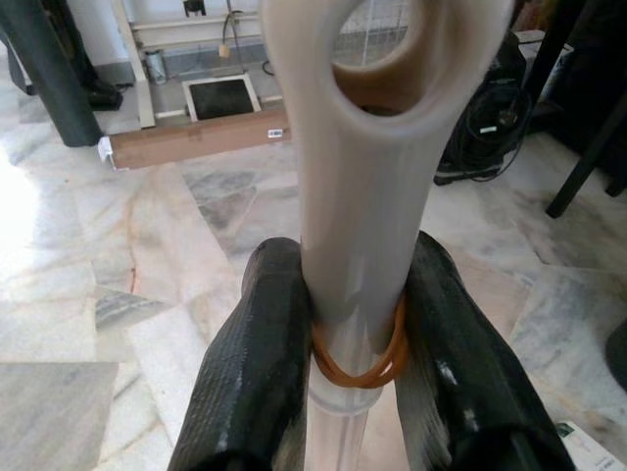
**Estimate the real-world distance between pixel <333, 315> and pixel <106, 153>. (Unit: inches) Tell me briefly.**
About 52.8 inches.

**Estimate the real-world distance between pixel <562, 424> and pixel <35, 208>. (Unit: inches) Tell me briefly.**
About 55.4 inches.

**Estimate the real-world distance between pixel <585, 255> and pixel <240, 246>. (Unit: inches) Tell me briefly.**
About 36.9 inches.

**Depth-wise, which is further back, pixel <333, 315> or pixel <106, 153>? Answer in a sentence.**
I'd go with pixel <106, 153>.

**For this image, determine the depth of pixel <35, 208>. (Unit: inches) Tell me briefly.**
Approximately 45.0 inches.

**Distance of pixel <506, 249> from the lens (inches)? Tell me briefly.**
Somewhere near 42.9 inches.

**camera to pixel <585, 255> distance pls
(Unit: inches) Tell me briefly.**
Maybe 42.9 inches.

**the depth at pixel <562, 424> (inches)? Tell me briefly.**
30.9 inches from the camera.

